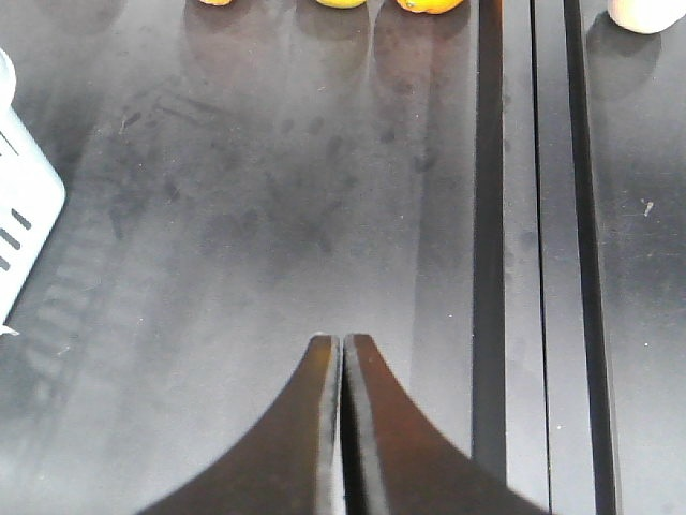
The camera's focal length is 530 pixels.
Range to the raised divider at (520, 215) in mm?
361 mm

Order pixel (62, 237) and pixel (600, 61) by distance to the camera: which is closest?
pixel (62, 237)

Of pixel (463, 62) and pixel (491, 444), which is a longer way from the camera?
pixel (463, 62)

In this image, is pixel (163, 35) over 280 mm away from the camera? (yes/no)
yes

What's the z-distance of pixel (333, 70) from the camera in mm?
500 mm

